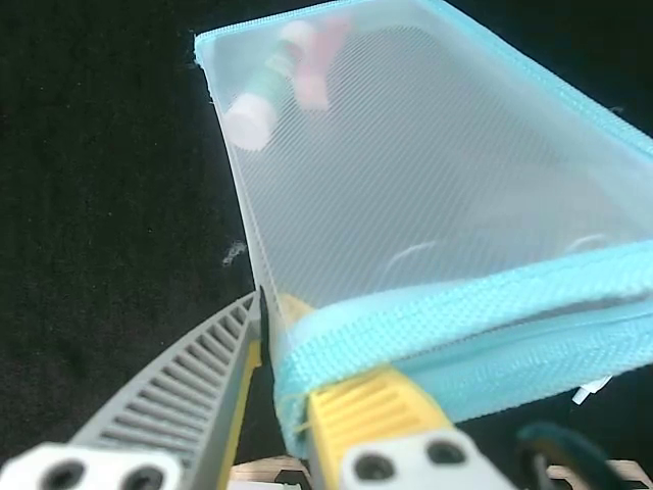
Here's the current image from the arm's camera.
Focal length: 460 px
viewer distance to the point at (132,67)	10.1 inches
farther-by the point at (645,435) vs the point at (553,17)	1.6 inches
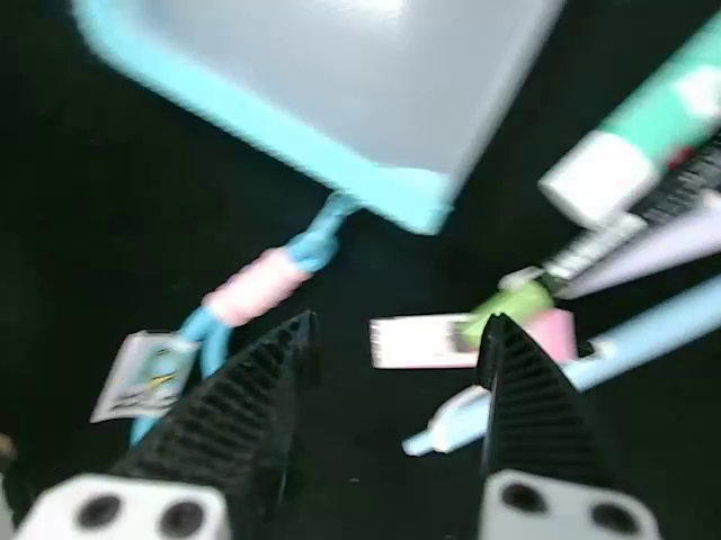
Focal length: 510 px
viewer distance to the small square tag at (141,372)	7.3 inches
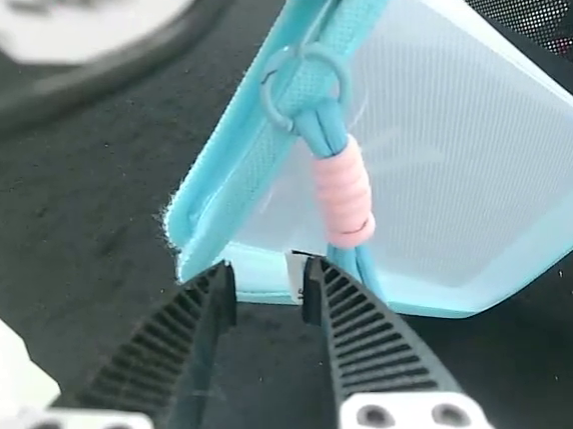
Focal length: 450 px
viewer distance to the point at (529,119)	7.4 inches
